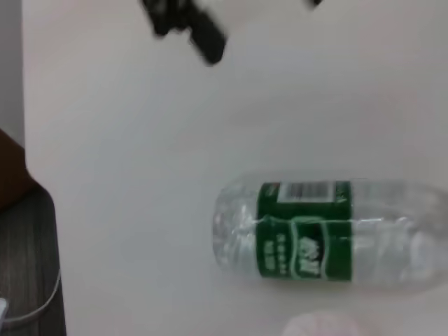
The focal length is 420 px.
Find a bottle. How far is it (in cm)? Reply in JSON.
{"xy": [358, 231], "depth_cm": 23.8}
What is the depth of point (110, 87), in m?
0.418
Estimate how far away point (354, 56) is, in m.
0.364
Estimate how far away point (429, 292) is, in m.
0.258
